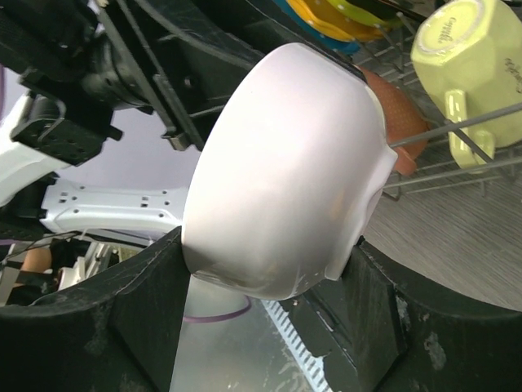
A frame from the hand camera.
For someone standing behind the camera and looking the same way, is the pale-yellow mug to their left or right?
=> right
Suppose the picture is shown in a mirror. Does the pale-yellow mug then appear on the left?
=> yes
